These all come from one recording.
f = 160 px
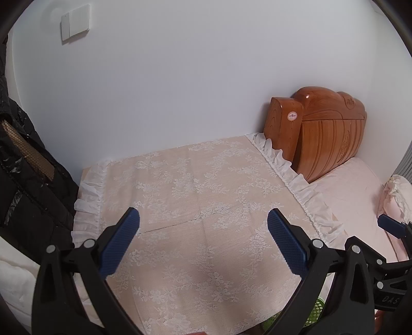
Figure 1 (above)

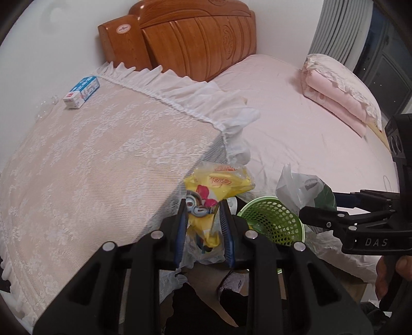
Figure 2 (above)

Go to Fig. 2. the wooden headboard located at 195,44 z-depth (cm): 60.9
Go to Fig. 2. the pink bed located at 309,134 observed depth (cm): 70.2
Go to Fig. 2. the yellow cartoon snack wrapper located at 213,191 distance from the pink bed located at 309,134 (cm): 84.3
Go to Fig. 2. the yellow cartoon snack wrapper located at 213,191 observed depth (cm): 10.6
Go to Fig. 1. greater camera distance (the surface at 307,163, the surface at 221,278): surface at 307,163
